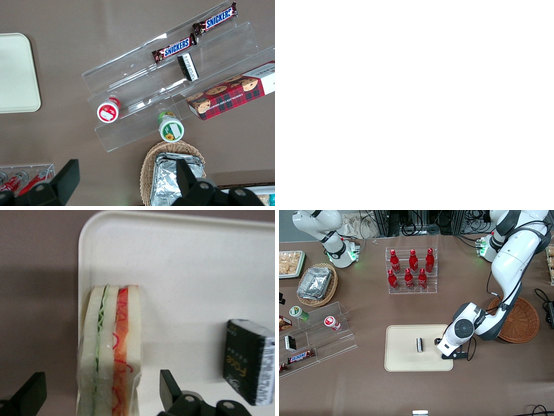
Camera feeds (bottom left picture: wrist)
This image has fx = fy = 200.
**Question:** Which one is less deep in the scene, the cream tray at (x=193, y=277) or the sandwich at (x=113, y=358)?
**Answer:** sandwich

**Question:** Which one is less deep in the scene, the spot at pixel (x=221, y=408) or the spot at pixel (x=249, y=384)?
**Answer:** spot at pixel (x=221, y=408)

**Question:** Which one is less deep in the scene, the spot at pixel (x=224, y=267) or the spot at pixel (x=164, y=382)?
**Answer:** spot at pixel (x=164, y=382)

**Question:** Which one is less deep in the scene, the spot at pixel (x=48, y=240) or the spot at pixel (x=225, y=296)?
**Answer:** spot at pixel (x=48, y=240)

